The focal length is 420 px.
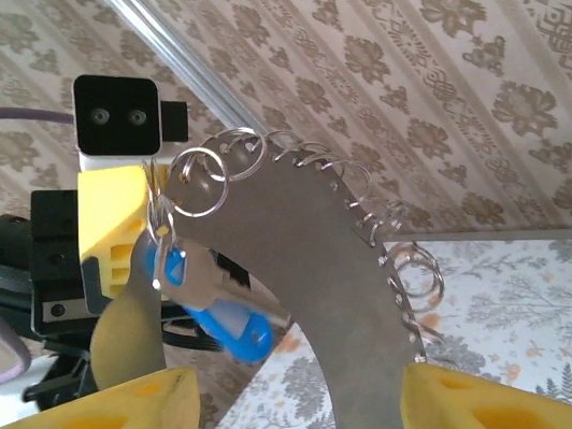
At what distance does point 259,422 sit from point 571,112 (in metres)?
0.586

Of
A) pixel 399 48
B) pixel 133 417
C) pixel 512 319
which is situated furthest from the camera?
pixel 399 48

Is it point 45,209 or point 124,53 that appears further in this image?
point 124,53

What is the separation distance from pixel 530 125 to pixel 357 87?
225 millimetres

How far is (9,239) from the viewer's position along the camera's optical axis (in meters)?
0.259

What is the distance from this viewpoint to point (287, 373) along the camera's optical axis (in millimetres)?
693

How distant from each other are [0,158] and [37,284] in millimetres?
616

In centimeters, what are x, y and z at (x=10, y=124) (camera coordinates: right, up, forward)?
(-45.2, 14.8, 69.4)

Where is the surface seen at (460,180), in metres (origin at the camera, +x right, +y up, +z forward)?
(0.244, 0.048, 0.582)

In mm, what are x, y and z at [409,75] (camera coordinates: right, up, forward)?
(148, 166, 503)

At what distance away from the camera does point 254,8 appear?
59.0 cm

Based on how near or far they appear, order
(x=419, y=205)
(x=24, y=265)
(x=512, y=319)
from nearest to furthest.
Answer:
(x=24, y=265), (x=512, y=319), (x=419, y=205)

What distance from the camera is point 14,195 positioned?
690mm

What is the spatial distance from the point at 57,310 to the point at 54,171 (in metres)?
0.605

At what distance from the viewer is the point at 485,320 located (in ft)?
1.554

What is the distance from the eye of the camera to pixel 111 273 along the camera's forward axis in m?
0.157

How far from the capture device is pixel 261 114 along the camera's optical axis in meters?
0.808

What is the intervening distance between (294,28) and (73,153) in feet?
1.425

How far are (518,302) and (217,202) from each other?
0.443 meters

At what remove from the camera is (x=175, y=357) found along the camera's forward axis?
777 mm

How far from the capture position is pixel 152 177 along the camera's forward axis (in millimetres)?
139

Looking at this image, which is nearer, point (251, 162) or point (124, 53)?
point (251, 162)

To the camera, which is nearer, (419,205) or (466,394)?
(466,394)
